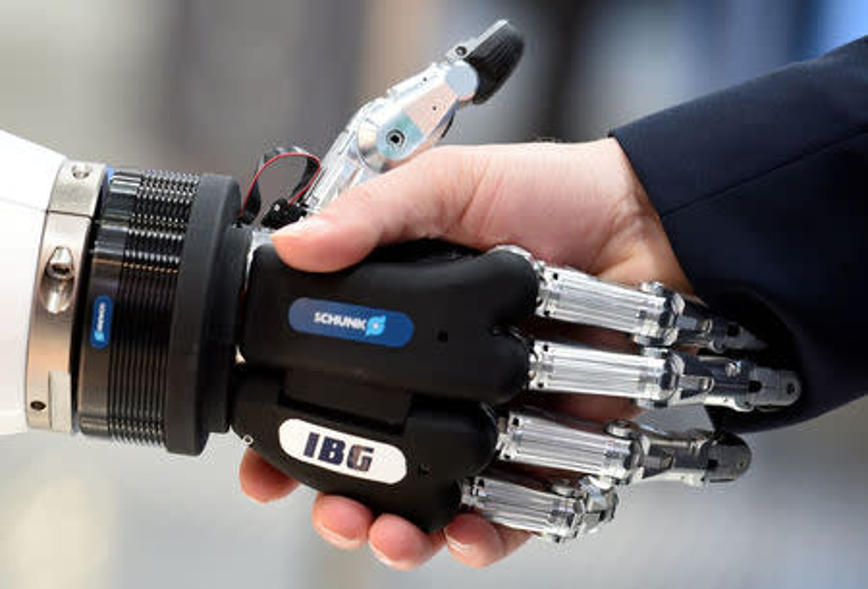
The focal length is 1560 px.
what is distance of the spot at 834,248 to the camera
In cm, please. -> Its depth is about 55.7 centimetres.
Compute the depth of the ibg logo @ 342,452 in camera coordinates. In cm, please. -> Its depth is about 51.0 centimetres.
If I drew a straight line from the spot at 477,298 to the black ridged cylinder @ 161,309, how long would it be? In cm, please. -> Close to 10.0 centimetres.
Does the black ridged cylinder @ 161,309 fall at a range of less than 20 centimetres from the camera? Write 1 for yes and 0 for no. -> 0
Tell me how far into the scene the spot at 213,348 sits, measured from the camera. In cm, please. -> About 49.7 centimetres from the camera.
Distance of the spot at 53,213 from the lens? In cm, please. -> Estimated at 49.0 centimetres.
